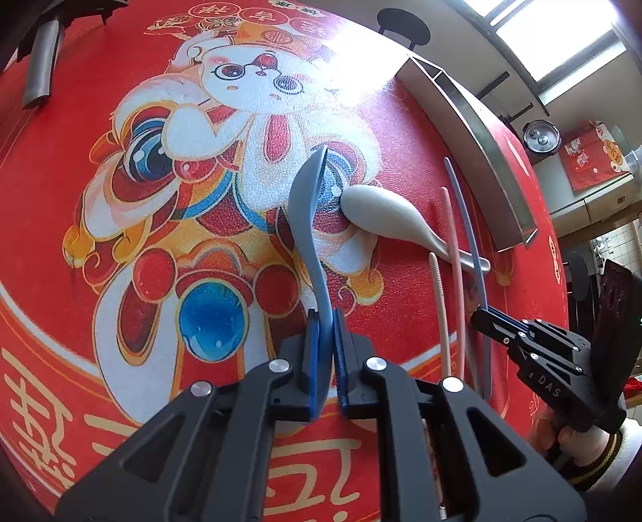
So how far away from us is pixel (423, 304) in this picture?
0.17 metres
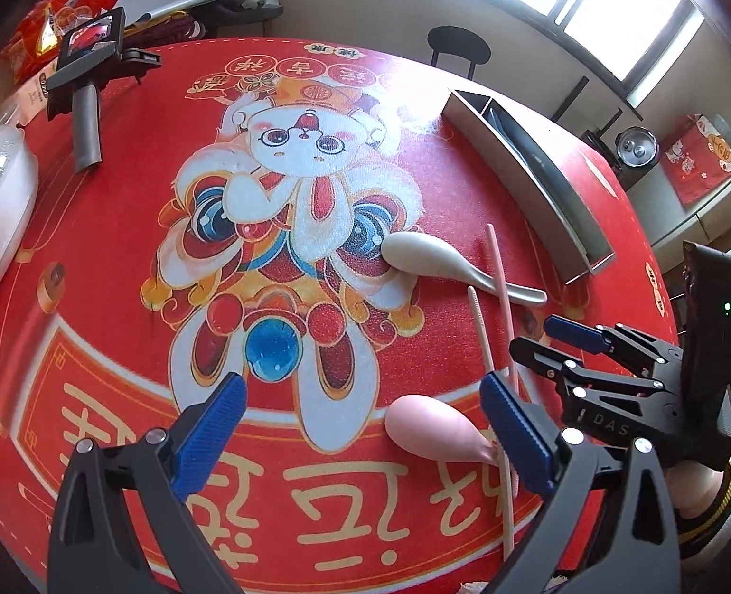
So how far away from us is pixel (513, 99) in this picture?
1.05 metres
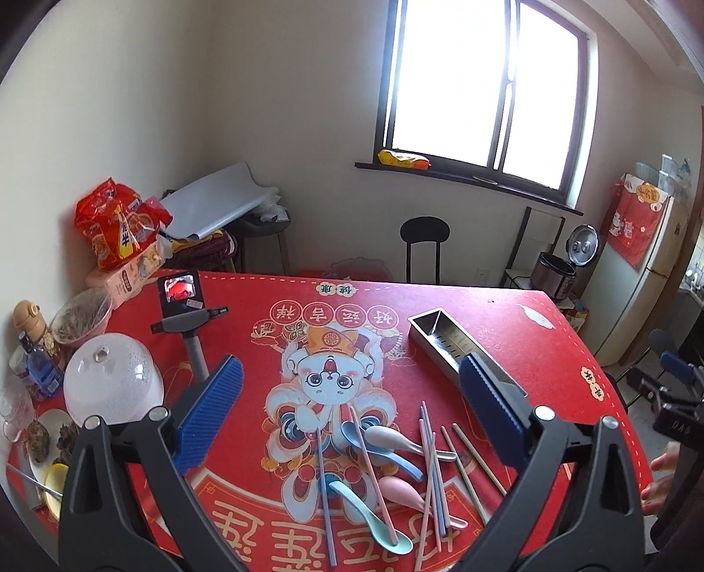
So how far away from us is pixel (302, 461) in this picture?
0.33 metres
